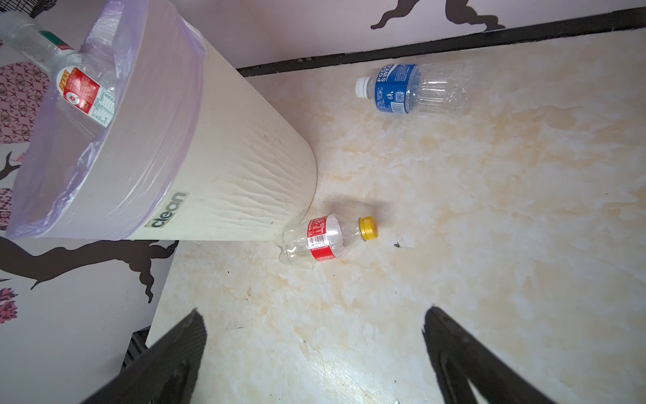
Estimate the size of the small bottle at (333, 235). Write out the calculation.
Actual span ≈ 15.2 cm
Endpoints: (280, 248), (376, 226)
Span in the image = √((376 - 280)² + (248 - 226)²) = 98 px
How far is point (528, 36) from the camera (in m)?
0.315
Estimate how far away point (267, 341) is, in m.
0.398
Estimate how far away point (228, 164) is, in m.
0.245
